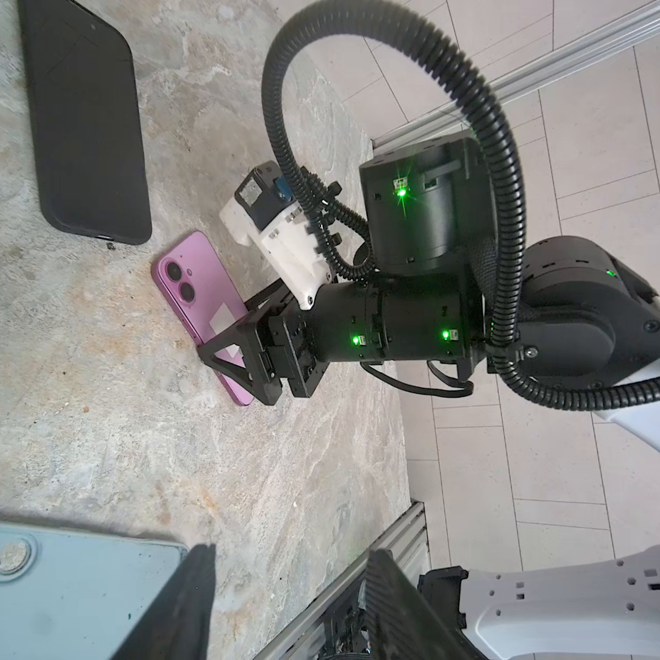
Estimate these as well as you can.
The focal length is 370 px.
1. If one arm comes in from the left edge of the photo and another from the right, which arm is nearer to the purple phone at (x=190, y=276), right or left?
left
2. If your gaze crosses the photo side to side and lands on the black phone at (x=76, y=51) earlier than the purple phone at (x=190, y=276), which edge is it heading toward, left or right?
right
